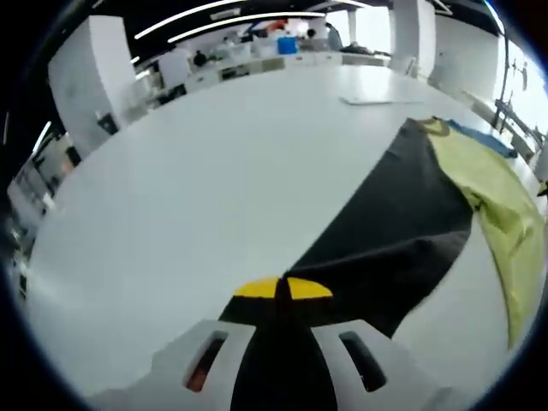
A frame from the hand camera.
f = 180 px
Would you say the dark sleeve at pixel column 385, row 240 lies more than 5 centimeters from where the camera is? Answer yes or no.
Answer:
yes
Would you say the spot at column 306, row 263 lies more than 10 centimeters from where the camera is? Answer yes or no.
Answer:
yes
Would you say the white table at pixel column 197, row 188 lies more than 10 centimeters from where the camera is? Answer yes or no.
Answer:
yes
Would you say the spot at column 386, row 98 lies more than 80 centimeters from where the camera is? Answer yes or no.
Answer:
no
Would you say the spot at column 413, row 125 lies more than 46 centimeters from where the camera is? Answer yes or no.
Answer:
no
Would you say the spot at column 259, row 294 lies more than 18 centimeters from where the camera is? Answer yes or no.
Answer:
no
